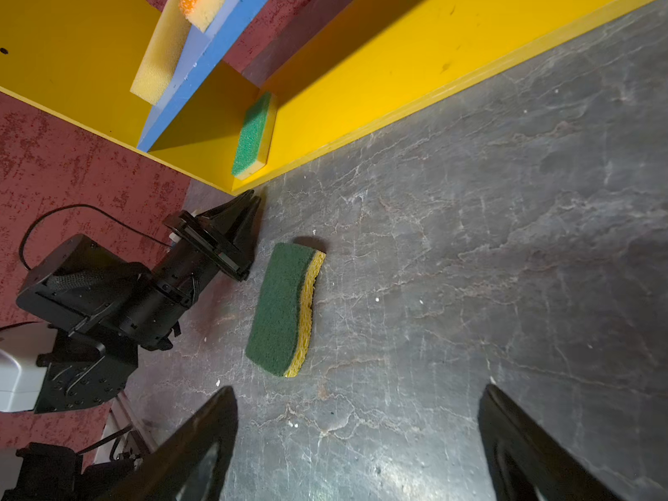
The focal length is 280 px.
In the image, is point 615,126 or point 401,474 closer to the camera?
point 615,126

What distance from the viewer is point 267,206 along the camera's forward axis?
1.301 ft

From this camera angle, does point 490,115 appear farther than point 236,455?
No

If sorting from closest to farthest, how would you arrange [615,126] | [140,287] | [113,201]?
1. [615,126]
2. [140,287]
3. [113,201]

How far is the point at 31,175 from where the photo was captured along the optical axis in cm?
59.5

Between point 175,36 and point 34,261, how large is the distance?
0.548m

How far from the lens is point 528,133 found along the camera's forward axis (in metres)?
0.169

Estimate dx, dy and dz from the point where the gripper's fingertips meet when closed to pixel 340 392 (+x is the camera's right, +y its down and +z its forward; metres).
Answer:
(-0.002, 0.055, 0.128)

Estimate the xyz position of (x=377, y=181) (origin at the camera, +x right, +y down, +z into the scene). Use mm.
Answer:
(41, -60, 255)

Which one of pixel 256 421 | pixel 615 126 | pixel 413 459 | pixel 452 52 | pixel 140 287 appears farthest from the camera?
pixel 140 287

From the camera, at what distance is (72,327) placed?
288mm

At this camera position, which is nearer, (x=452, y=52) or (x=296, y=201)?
(x=452, y=52)

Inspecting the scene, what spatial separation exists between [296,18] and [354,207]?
44.7 cm

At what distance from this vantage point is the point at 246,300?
368mm

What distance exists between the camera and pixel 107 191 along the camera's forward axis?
674mm

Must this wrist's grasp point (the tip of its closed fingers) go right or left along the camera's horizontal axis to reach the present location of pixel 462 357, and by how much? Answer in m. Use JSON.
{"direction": "right", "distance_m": 0.070}

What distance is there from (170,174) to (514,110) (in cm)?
80.6

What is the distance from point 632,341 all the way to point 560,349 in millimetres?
27

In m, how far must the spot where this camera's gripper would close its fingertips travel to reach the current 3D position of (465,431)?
0.099

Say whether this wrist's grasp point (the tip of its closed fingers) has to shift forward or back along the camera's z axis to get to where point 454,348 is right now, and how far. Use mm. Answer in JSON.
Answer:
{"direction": "forward", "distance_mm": 73}

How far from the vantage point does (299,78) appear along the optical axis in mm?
405

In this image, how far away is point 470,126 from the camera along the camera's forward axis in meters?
0.201

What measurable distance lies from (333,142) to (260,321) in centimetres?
19.0

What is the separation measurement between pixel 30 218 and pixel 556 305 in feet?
2.778

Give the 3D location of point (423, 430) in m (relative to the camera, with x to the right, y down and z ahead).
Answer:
(0.055, 0.102, 0.170)

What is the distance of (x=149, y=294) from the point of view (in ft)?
1.037

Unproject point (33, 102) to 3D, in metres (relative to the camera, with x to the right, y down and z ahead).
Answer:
(-0.331, -0.153, 0.332)
